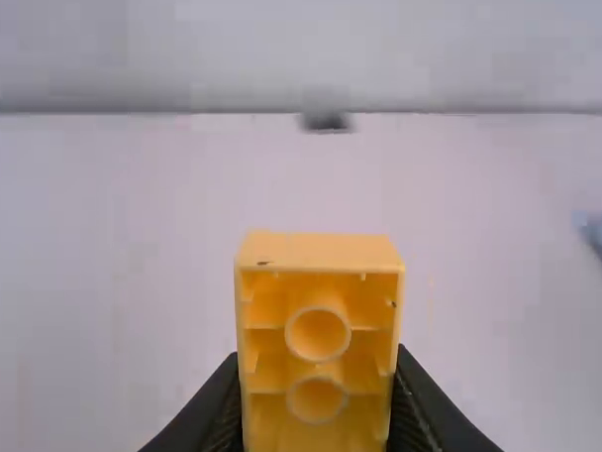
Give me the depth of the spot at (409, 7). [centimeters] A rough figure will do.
Approx. 40cm
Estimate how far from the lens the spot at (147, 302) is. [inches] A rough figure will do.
Approx. 12in
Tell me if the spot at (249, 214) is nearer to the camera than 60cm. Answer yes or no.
Yes
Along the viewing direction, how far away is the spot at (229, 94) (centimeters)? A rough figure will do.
Approx. 43cm
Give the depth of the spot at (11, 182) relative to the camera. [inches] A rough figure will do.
Approx. 13in
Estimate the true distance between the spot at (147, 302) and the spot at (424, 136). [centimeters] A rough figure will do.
Approx. 40cm
